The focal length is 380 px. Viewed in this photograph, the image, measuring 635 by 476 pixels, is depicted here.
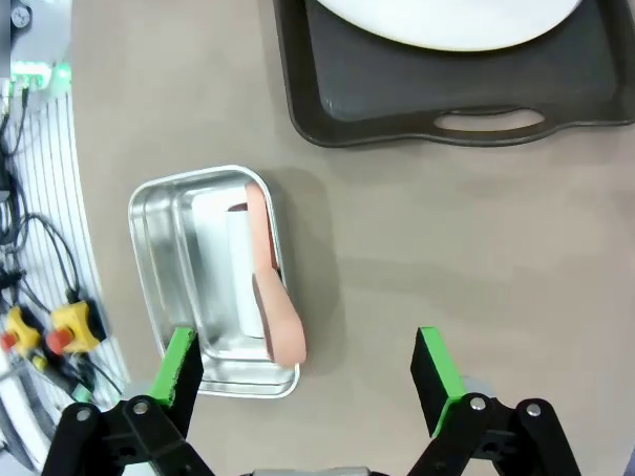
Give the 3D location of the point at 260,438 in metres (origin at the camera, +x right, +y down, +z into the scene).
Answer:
(-0.060, 0.216, 0.368)

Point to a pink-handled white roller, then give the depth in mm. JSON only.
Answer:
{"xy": [273, 299], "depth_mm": 195}

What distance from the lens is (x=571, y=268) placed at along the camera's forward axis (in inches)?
10.37

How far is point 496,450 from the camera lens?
0.090 meters

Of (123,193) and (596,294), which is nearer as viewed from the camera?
(596,294)

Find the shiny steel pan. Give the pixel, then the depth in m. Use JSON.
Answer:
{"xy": [156, 231], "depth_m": 0.313}

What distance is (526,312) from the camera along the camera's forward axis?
28.0cm

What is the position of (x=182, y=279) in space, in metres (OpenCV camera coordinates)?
(-0.125, 0.038, 0.336)

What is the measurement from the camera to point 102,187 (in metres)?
0.353

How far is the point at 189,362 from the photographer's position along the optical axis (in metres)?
0.123

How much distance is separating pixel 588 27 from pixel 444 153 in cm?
17.1

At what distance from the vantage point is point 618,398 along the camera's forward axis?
0.878 feet

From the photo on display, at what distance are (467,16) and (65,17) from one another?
60.5 centimetres

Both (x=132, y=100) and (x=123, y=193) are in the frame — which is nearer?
(x=132, y=100)

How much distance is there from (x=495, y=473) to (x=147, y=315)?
40.4cm

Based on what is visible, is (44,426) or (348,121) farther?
(44,426)

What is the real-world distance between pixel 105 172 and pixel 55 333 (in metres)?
0.335

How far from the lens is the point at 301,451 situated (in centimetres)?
35.9

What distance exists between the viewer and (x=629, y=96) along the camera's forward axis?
20.7 cm
